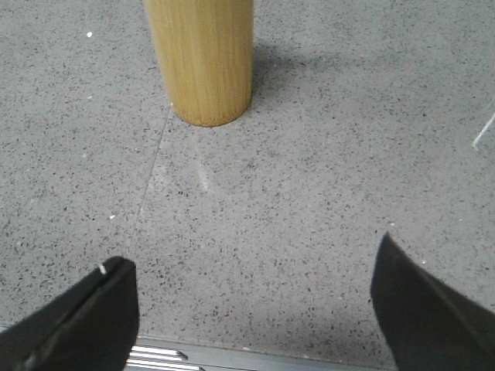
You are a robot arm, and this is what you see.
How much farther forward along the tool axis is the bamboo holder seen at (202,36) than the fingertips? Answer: 183 millimetres more.
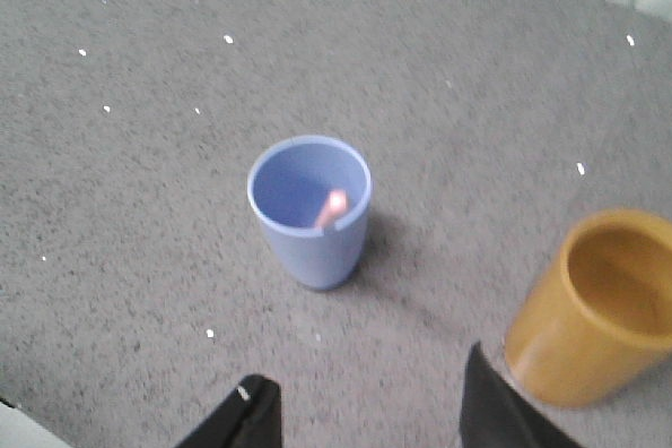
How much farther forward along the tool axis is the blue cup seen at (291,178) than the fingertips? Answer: 281 millimetres more.
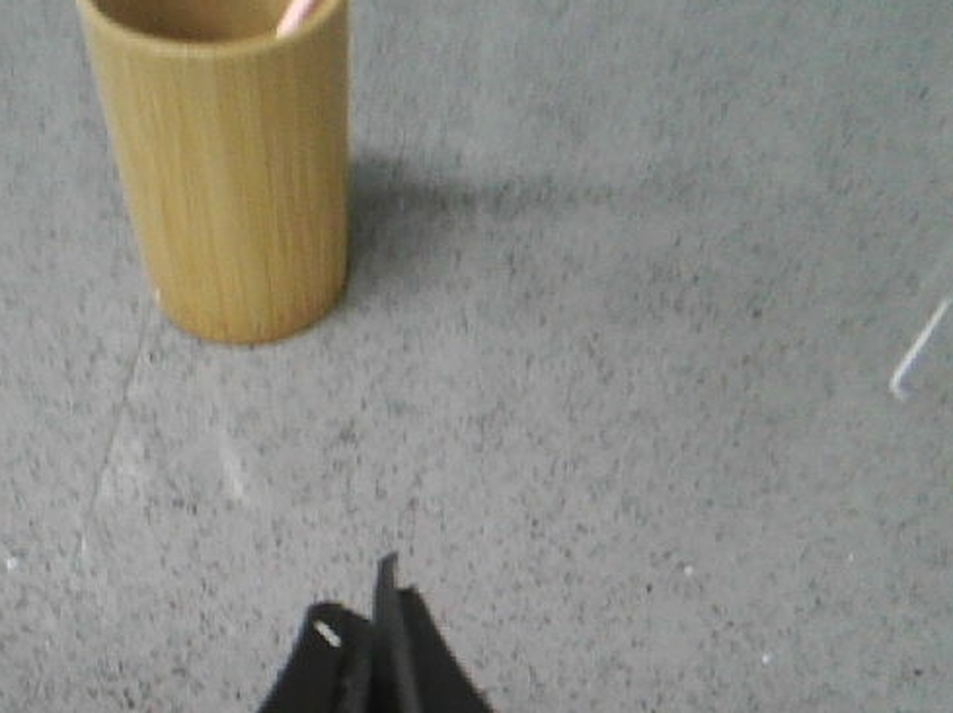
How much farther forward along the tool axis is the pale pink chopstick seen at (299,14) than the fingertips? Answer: 213 millimetres more.
